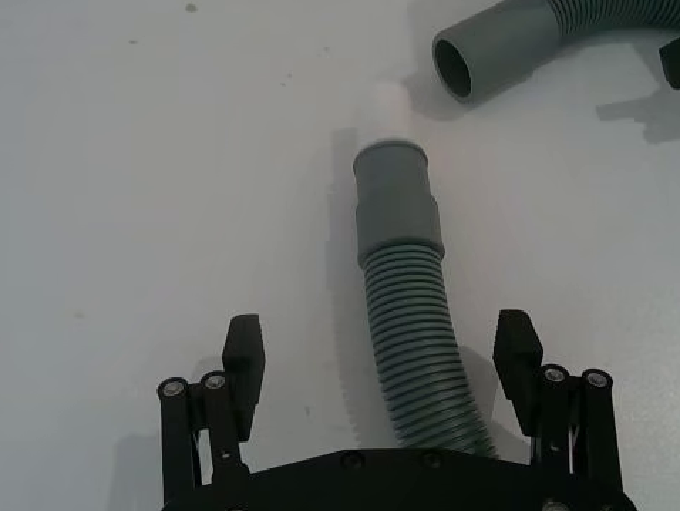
| measured depth of the spot at <342, 283> | 17.0 cm |
| camera range to the plain grey socket at <487, 47> | 19.8 cm |
| viewer distance to the spot at <655, 32> | 23.9 cm |
| excess range of the spot at <609, 44> relative to the spot at <541, 29> | 3.2 cm |
| distance the plain grey socket at <487, 47> to the spot at <549, 407> | 13.0 cm |
| camera range to the spot at <26, 3> | 21.9 cm |
